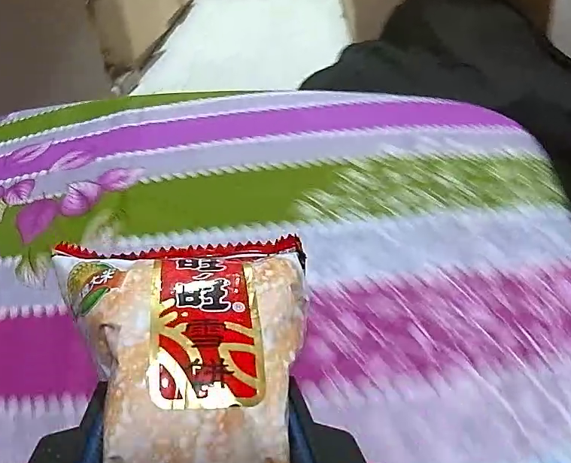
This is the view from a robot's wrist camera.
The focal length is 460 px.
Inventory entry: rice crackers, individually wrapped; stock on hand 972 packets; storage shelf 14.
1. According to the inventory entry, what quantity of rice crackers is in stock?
972 packets
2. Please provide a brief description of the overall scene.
A packaged snack with a red, white and gold design and Chinese characters lies between the dark jaws of a gripper. Beneath it is a surface covered with a cloth striped in purple, green and pale lavender, with a floral pattern on the left. A dark, soft-looking item and a pale area are visible in the background.
3. I want to know how far point (428, 144) is from the camera.
around 0.353 m
4. the snack packet at (193, 380) vs point (376, 367), which is further away
point (376, 367)
5. How far does point (249, 13) lie from the point of view of this shot?
around 2.219 m
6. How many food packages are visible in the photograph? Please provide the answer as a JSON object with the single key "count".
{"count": 1}
7. How far off is point (376, 367) from the snack packet at (193, 380)?
around 0.145 m
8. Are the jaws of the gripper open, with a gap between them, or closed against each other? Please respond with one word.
Open
